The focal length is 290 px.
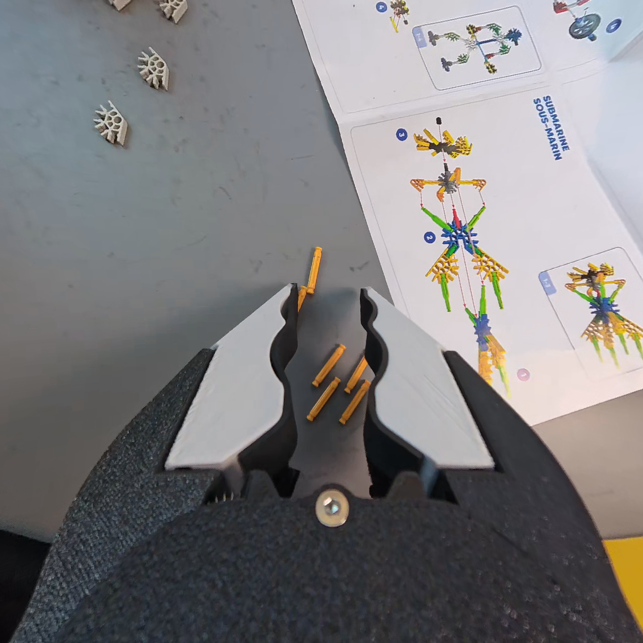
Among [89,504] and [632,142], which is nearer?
[89,504]

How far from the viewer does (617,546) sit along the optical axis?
0.14 meters

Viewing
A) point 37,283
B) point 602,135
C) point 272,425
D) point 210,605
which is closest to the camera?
point 210,605

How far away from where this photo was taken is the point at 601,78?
0.18m

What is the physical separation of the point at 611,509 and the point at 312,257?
213 millimetres

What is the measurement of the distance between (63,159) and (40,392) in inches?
4.63

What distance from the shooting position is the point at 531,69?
0.580 feet

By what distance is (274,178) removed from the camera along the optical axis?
0.16 metres

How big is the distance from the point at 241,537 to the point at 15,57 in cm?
25.2

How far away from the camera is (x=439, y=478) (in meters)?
0.06

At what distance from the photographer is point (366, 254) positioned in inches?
6.34

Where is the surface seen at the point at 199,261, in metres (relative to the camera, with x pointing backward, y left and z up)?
(-0.155, 0.063, 0.032)

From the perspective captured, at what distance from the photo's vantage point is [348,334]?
156 mm

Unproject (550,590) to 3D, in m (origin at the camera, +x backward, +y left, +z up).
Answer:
(-0.042, -0.034, -0.039)

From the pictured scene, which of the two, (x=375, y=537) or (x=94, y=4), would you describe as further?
(x=94, y=4)

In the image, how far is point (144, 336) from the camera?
150 millimetres

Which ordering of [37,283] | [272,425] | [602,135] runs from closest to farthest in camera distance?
[272,425], [37,283], [602,135]

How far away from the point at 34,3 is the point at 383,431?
0.898 feet

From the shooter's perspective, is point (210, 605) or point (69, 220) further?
point (69, 220)

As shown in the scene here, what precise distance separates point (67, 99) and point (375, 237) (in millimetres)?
177

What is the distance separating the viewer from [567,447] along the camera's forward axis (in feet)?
0.51

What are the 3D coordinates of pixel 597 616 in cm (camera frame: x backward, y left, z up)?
(-4.2, -4.1, -4.4)

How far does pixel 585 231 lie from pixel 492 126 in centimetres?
8.3
